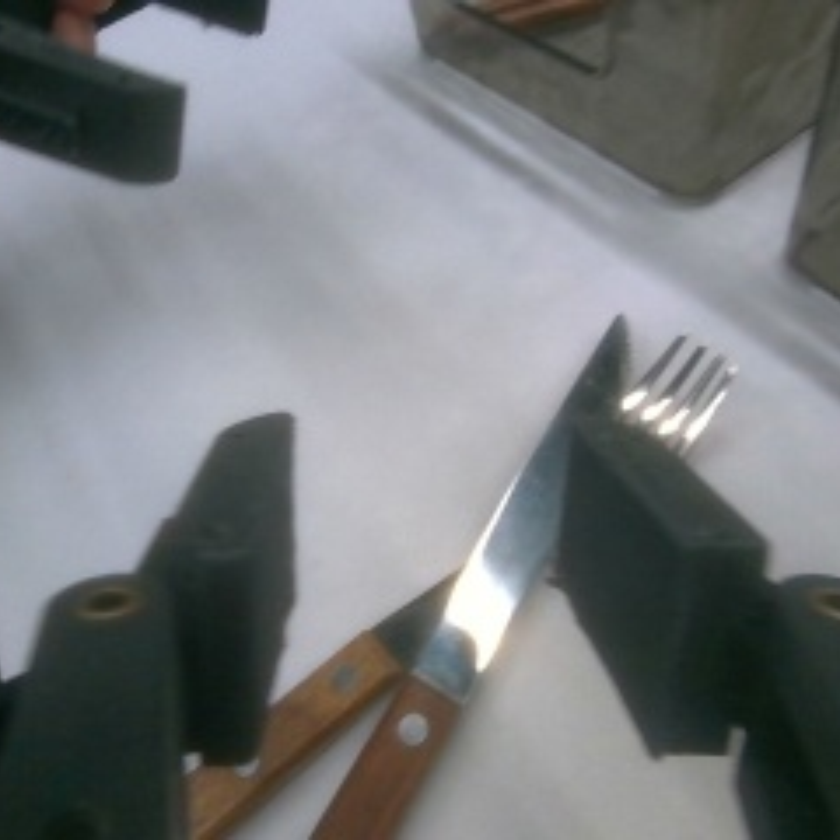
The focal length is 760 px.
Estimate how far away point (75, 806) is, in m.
0.046
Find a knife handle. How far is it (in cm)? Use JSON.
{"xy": [404, 747], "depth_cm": 15.4}
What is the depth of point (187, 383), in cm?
24.3
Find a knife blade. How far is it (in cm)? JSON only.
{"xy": [512, 551], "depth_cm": 17.5}
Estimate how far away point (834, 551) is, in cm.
16.5
